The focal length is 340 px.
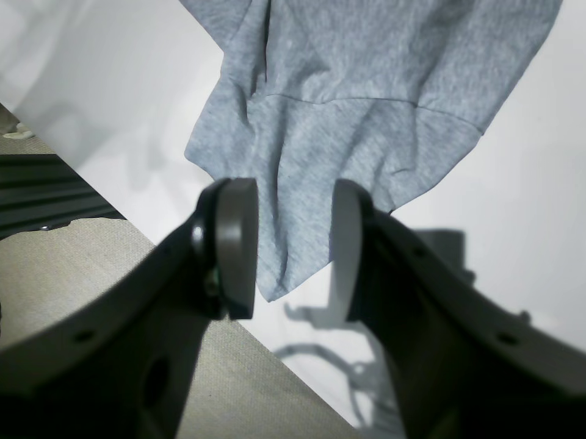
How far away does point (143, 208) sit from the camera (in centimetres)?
28.8

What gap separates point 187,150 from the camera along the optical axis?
271 millimetres

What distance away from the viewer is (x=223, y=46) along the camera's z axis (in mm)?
250

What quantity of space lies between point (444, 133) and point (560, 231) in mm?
99

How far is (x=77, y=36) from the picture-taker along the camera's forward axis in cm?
27.3

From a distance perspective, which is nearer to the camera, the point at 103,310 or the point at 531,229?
the point at 103,310

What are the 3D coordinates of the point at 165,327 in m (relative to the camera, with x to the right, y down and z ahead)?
(-0.028, 0.024, 0.073)

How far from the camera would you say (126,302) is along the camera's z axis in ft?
0.221

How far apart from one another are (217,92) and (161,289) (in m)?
0.218

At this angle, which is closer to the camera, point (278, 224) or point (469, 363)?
point (469, 363)

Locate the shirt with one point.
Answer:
(327,122)

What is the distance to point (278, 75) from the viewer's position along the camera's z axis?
251 mm

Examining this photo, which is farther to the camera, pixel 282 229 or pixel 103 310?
pixel 282 229

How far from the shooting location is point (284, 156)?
0.263 m

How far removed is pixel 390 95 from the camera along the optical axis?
0.764ft

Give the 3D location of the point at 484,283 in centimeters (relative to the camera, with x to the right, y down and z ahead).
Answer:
(13.5, 4.5, 23.6)

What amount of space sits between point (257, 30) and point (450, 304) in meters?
0.242

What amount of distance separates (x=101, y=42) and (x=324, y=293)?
0.272m
